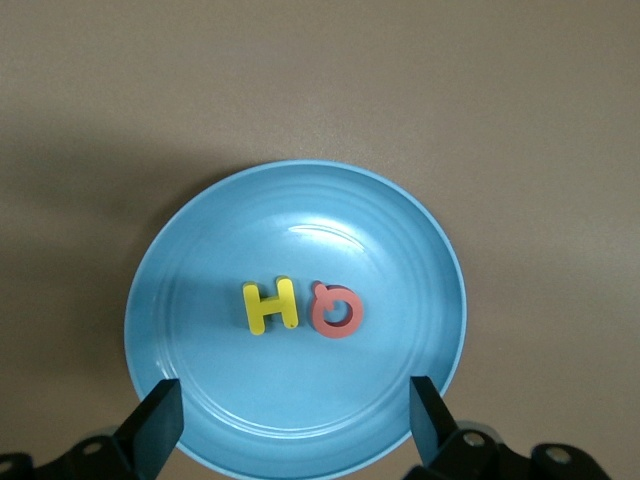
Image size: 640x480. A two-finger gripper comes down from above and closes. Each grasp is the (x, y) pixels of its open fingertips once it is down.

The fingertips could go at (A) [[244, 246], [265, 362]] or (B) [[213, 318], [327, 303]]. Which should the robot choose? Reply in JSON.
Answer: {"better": "A", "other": "blocked"}

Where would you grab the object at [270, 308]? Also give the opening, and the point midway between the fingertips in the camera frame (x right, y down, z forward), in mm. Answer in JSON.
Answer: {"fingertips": [[222, 329], [314, 272]], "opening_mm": 65, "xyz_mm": [-32, 36, 233]}

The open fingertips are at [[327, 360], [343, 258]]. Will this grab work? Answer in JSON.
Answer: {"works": true}

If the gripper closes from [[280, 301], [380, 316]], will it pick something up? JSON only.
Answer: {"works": false, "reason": "blocked"}

